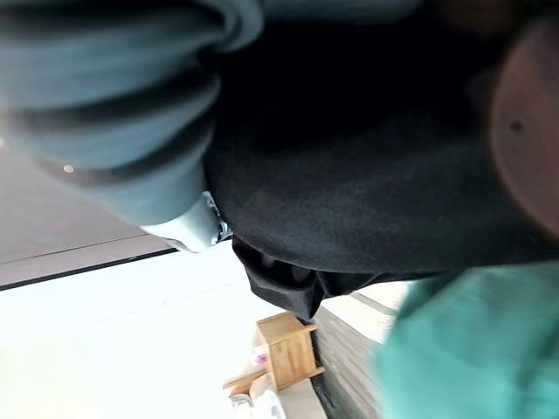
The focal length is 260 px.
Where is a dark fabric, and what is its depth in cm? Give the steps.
Location: (350, 166)
Opposite edges: (208, 175), (481, 131)
Apparent span = sqrt((481 - 208)**2 + (175 - 131)**2) = 277 px
True span ~ 7.1 cm
Distance = focal length * true span / apparent span = 260 * 7.1 / 277 = 6.7 cm
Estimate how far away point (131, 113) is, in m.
0.053
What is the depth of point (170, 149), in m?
0.065
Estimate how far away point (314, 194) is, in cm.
7.0
